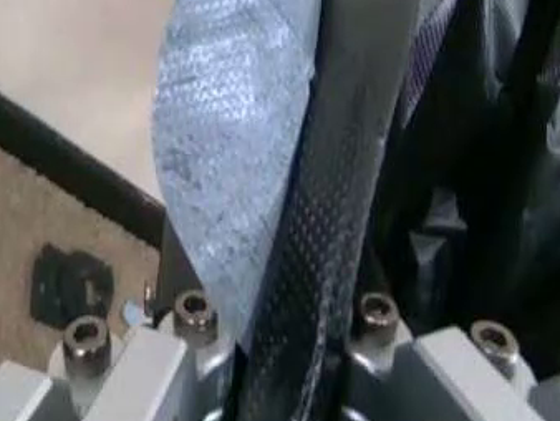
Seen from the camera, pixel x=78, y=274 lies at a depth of 0.508 metres.
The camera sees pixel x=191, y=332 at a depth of 0.095 metres.
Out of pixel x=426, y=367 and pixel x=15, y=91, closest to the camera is pixel x=426, y=367.
